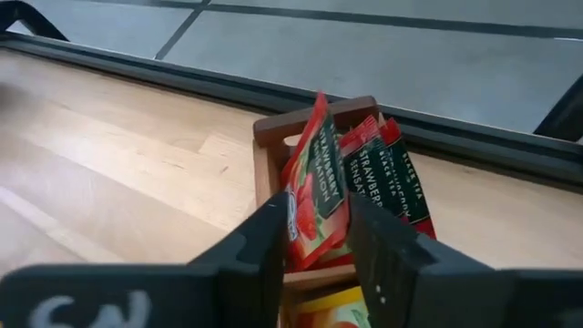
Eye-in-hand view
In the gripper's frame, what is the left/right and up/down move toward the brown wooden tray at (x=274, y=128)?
Left: 1.9 centimetres, up: 1.6 centimetres
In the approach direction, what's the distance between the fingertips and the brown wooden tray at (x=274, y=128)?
6.4 centimetres
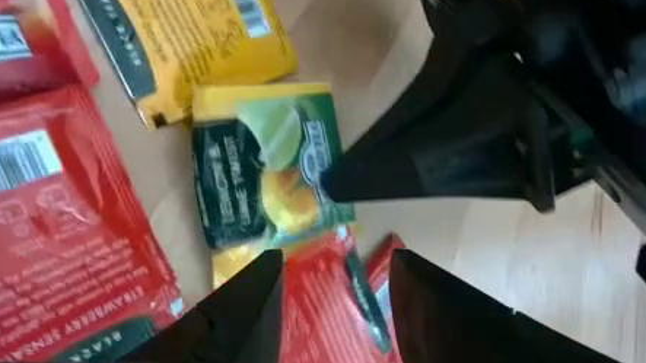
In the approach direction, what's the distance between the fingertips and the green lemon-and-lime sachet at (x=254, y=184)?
6.5 centimetres
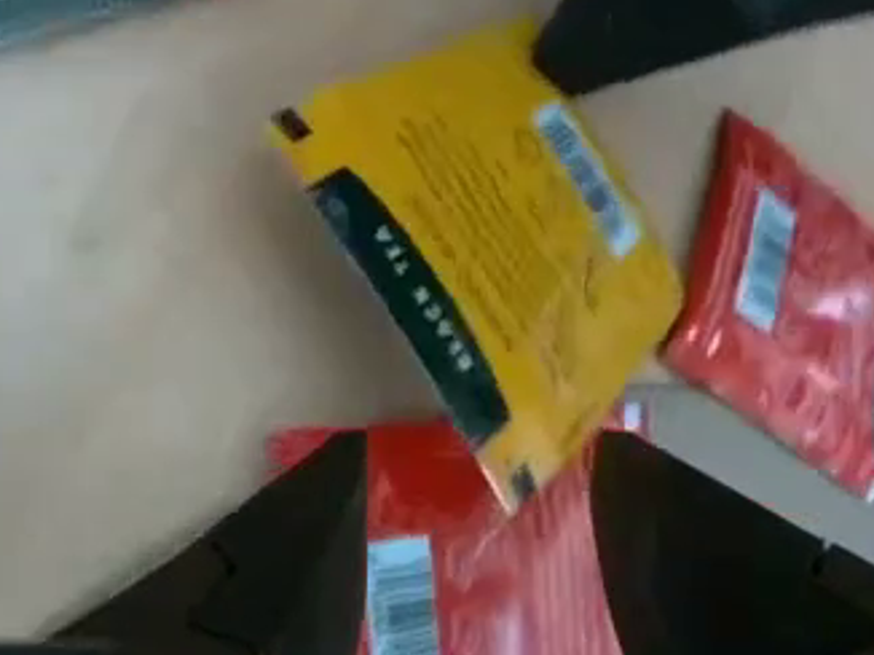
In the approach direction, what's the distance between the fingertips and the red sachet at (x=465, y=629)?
1.7 centimetres
